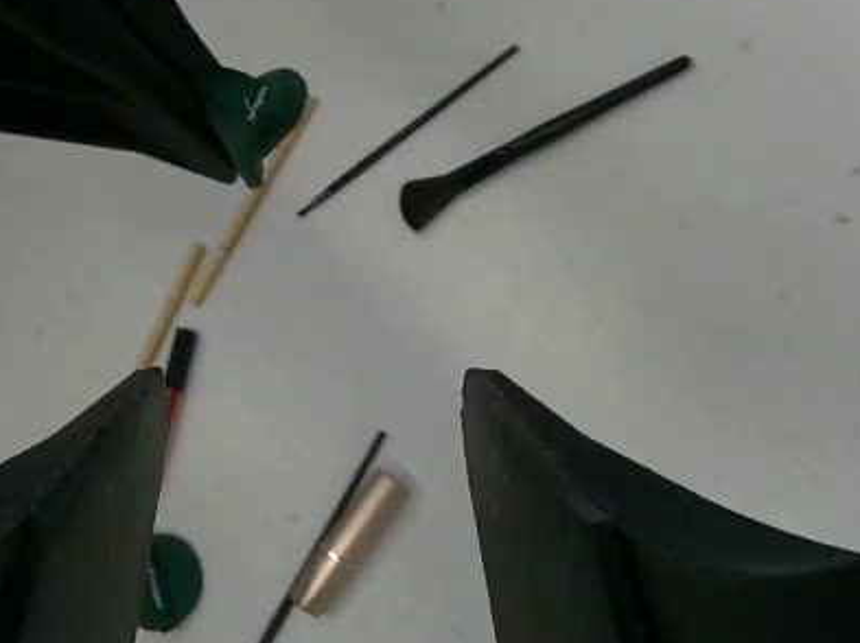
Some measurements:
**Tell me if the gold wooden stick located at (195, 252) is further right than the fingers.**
no

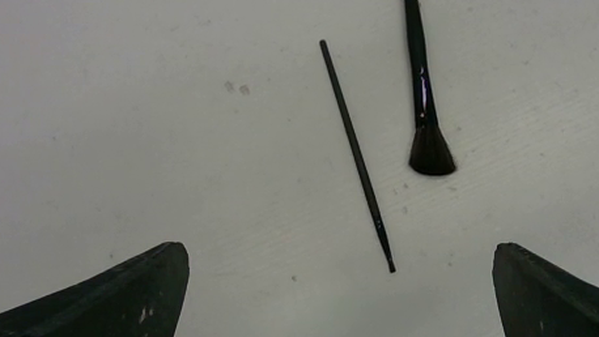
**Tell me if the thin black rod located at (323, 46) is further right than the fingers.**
no

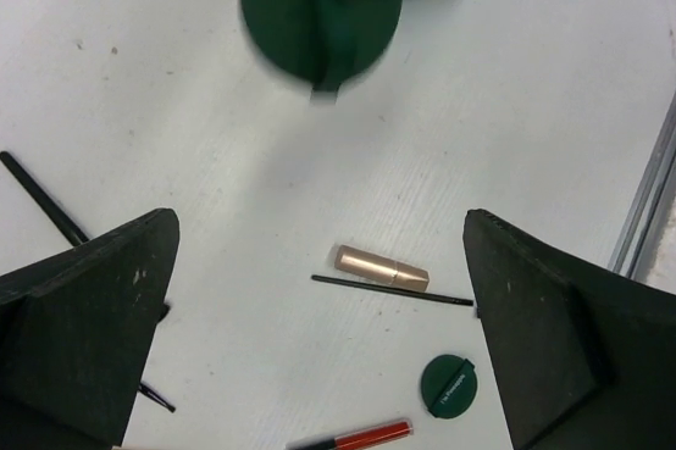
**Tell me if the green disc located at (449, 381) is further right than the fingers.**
yes

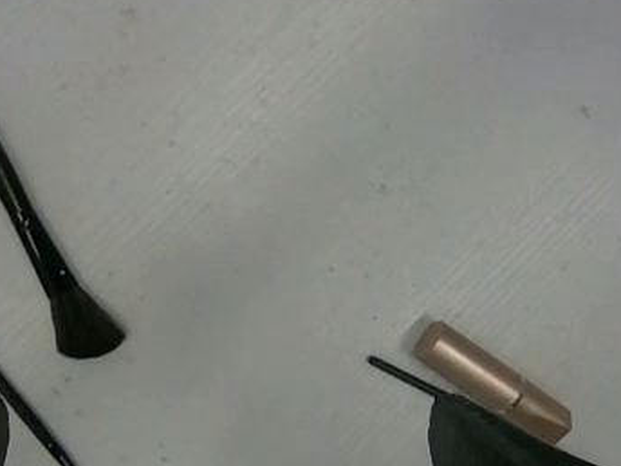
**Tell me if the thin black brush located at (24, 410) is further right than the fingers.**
no

